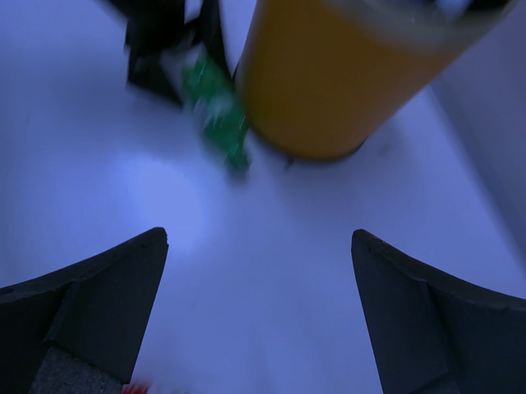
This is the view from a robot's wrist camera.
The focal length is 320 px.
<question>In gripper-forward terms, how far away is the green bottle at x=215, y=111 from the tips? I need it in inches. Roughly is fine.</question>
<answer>10 in</answer>
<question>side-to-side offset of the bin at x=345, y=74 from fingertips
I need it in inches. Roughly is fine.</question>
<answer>Right 3 in</answer>
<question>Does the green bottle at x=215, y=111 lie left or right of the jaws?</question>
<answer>Left</answer>
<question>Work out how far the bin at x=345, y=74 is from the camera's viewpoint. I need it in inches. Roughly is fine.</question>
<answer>12 in</answer>
